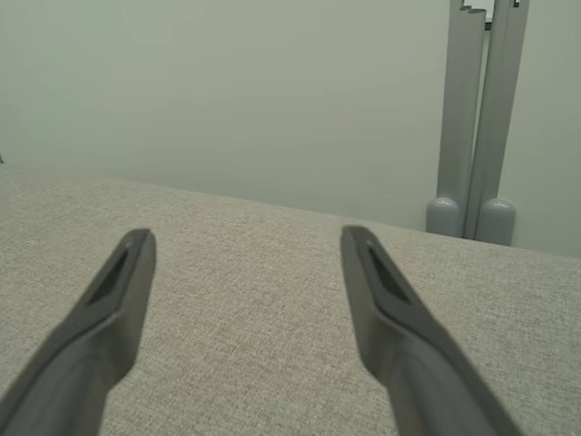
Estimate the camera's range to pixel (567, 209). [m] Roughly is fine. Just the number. 0.55
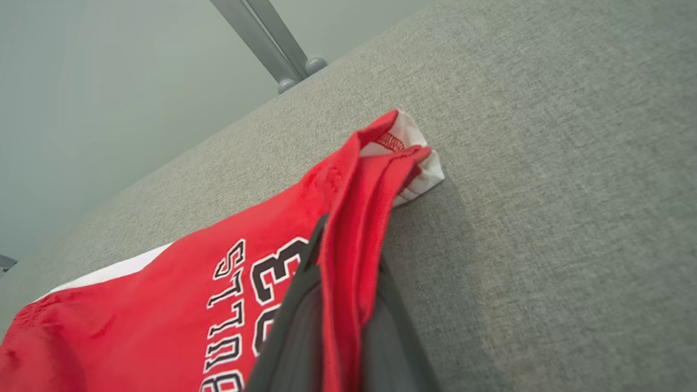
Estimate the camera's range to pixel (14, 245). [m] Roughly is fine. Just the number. 0.72
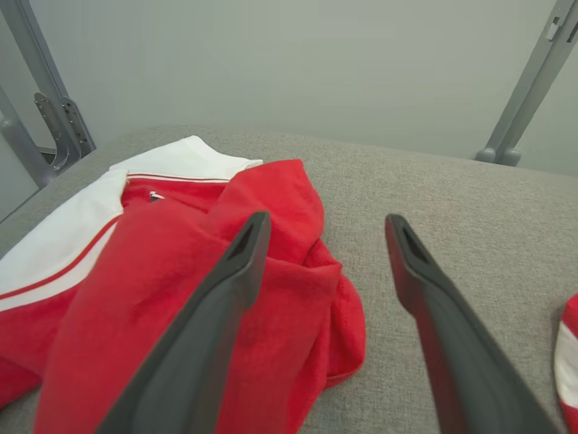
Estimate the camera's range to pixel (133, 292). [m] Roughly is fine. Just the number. 0.10
